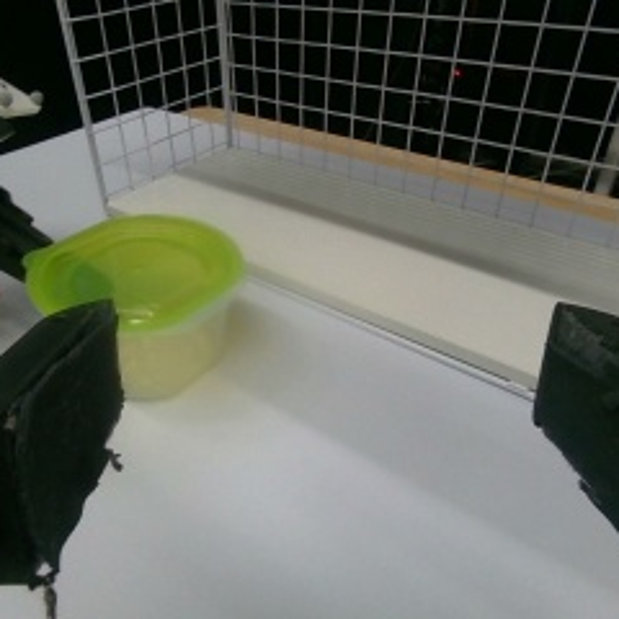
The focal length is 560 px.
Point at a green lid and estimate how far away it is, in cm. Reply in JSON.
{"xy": [153, 261], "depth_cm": 32.1}
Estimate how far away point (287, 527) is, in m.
0.23
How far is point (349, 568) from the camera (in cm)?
21.7
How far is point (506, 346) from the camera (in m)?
0.30
